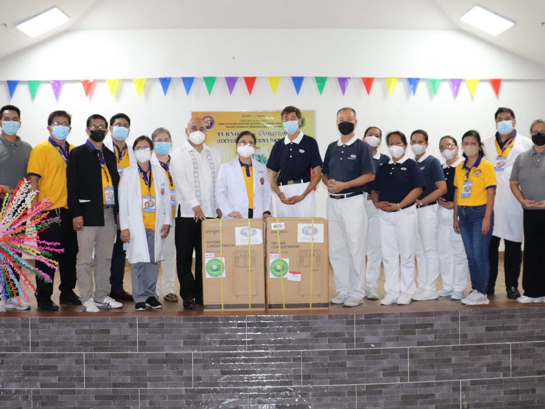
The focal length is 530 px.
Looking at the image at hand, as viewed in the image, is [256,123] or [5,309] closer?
[5,309]

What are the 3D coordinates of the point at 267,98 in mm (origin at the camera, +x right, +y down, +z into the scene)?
(-66, -1524, 7524)

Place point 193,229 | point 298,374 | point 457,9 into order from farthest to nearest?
point 457,9
point 193,229
point 298,374

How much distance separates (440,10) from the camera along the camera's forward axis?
725 centimetres

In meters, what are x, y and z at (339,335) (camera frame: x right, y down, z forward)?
(0.41, 0.81, 3.29)

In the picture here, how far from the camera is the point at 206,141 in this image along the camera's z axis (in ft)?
24.6

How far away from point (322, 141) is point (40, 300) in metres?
4.81

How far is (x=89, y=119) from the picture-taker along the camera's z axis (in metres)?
3.82

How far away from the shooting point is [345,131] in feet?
12.9

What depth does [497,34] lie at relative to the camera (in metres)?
7.21

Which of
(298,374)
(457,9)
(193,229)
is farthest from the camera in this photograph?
(457,9)

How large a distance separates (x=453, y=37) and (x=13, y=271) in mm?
6518

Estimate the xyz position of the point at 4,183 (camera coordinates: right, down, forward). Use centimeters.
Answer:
(-206, -16, 411)

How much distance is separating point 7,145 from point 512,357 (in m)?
3.93

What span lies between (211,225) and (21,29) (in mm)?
4960

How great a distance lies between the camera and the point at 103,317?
10.9ft

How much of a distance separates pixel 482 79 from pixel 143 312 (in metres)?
6.28

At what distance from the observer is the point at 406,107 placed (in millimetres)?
7661

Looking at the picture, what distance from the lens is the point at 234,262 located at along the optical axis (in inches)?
140

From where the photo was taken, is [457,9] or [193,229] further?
[457,9]

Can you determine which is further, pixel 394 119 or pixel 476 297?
pixel 394 119

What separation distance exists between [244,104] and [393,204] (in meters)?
4.01

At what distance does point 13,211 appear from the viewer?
365cm
